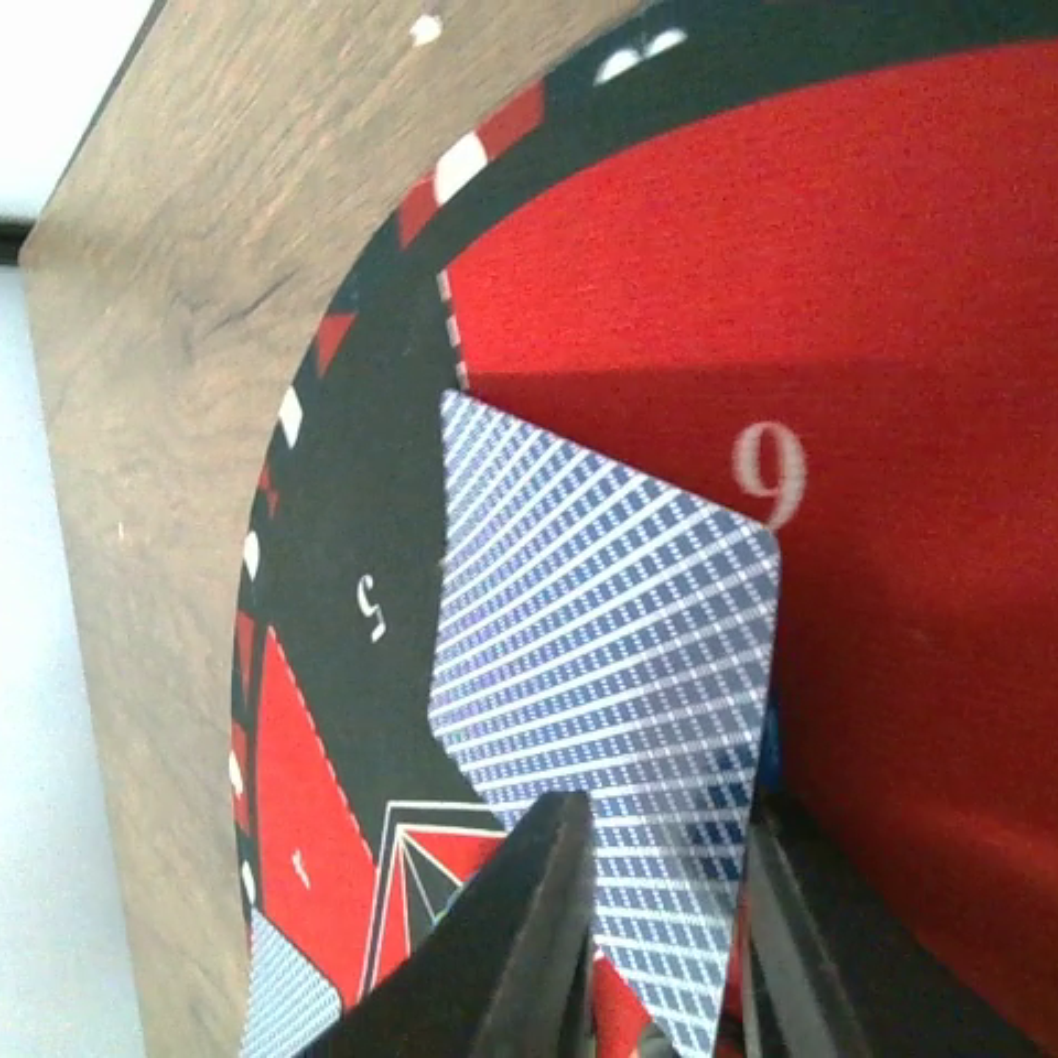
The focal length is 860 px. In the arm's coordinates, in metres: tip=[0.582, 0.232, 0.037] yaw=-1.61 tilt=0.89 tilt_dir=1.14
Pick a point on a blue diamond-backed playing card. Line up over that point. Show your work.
Blue diamond-backed playing card: pixel (607, 607)
Going straight down, the gripper lands at: (710, 819)
Error right in the image ≈ -0.020 m
Error up in the image ≈ 0.022 m
Image right, in the arm's axes = (cos(yaw), sin(yaw)) = (cos(-1.61), sin(-1.61)) = (-0.039, -0.999)
Image up, in the arm's axes = (-sin(yaw), cos(yaw)) = (0.999, -0.039)
Move = error right * image right + error up * image up = -0.020 * (-0.039, -0.999) + 0.022 * (0.999, -0.039) = (0.023, 0.019) m
New position = tip + move = (0.582, 0.232) + (0.023, 0.019) = (0.605, 0.251) m
Length of the move = sqrt(0.023^2 + 0.019^2) = 0.030 m
Already lined up (within 0.02 m)? 0.030 >= 0.02, so no
